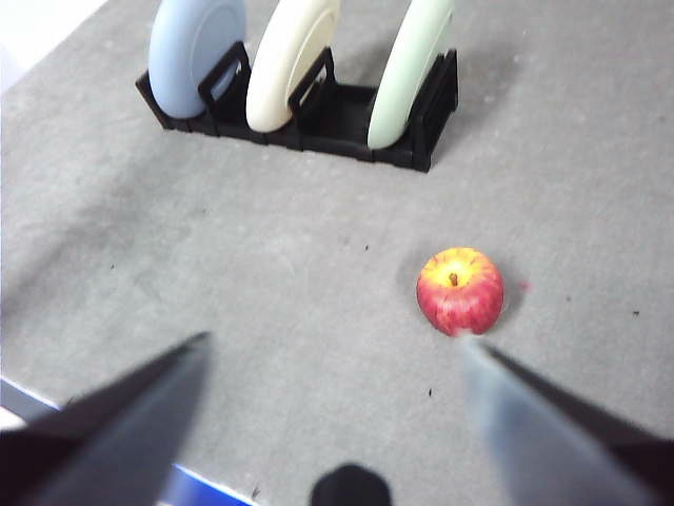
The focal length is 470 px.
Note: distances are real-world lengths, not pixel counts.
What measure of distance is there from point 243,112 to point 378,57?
0.682ft

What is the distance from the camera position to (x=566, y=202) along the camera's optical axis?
0.476m

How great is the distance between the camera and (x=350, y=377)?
0.421 metres

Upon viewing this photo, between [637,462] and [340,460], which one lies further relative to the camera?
[340,460]

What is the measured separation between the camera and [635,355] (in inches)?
15.03

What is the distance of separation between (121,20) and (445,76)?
726mm

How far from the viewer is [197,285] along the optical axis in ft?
1.690

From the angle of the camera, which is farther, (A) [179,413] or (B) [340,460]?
(B) [340,460]

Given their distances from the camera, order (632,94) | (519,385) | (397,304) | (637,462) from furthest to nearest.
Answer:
(632,94) > (397,304) > (519,385) > (637,462)

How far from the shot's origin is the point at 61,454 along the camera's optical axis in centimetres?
6.8

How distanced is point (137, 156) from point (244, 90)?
17.8 cm

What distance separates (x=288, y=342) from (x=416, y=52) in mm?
287

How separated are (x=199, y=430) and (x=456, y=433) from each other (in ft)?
0.727

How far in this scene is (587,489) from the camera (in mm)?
80

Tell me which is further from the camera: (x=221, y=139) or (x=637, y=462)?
(x=221, y=139)

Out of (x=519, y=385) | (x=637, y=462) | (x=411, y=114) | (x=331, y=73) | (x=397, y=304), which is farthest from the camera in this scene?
(x=331, y=73)

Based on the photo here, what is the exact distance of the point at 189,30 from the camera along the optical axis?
52.8cm

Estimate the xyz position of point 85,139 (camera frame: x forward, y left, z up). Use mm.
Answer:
(719, 391, 169)

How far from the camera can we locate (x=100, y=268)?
561 mm

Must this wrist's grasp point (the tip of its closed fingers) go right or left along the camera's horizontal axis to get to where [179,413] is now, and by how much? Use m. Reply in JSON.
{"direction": "left", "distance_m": 0.037}

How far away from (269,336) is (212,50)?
1.207 feet

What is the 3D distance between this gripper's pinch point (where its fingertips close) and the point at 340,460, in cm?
28.7

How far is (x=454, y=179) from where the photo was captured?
52.5 cm

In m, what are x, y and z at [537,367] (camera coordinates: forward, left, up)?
(0.393, -0.158, -0.095)

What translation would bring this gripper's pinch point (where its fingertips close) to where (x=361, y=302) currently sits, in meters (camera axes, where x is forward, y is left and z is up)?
(0.328, -0.016, -0.023)

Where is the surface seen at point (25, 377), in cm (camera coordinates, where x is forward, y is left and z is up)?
(49.3, 33.1, -13.1)

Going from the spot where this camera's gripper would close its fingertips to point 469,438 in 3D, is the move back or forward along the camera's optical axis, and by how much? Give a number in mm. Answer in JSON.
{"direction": "forward", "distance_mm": 239}
